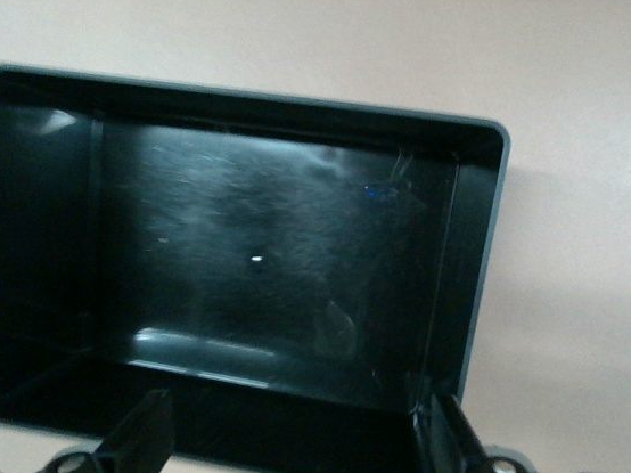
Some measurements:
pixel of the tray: [478, 264]
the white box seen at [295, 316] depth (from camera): Not in frame.
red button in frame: No.
